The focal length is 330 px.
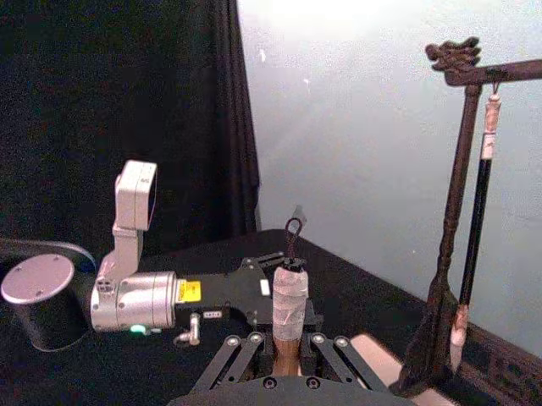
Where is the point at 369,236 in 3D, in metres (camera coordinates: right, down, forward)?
(0.192, 0.063, 0.636)

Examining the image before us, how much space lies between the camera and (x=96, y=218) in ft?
2.64

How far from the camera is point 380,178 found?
58.8cm

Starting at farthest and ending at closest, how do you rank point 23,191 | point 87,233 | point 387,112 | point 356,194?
1. point 87,233
2. point 23,191
3. point 356,194
4. point 387,112

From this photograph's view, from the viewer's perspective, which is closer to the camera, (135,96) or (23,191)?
(23,191)

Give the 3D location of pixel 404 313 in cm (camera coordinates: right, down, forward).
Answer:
(21.3, 17.4, 52.2)

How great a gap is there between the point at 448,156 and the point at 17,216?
84.3 centimetres

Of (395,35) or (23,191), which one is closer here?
(395,35)

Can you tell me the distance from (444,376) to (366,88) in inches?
17.58

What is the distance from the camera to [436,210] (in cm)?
50.5

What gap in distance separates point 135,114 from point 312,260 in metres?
0.55

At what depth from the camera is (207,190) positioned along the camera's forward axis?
95.3 cm

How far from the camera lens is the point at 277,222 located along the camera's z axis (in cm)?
93.4

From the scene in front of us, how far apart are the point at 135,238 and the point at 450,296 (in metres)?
0.30

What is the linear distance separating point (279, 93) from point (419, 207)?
448mm

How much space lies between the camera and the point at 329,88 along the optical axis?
65.9 cm

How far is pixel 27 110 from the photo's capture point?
0.70m

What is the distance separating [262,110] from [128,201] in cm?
70.2

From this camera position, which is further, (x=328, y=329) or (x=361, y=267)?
(x=361, y=267)

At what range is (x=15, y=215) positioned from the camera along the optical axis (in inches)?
28.13

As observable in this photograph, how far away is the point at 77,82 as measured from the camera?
739mm

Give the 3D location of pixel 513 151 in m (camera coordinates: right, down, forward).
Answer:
(0.297, -0.063, 0.401)

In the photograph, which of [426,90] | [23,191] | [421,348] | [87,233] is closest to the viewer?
[421,348]
